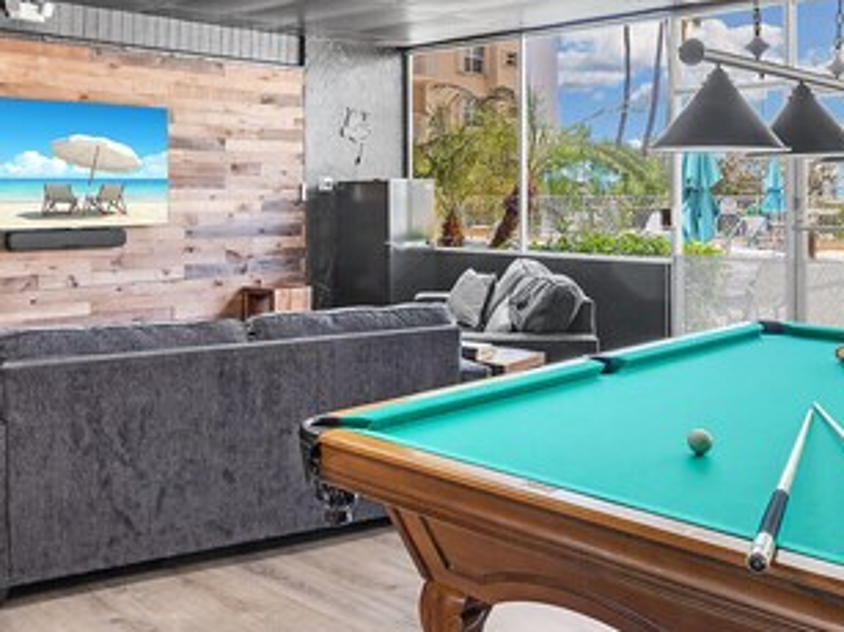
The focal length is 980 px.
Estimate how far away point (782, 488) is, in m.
1.57
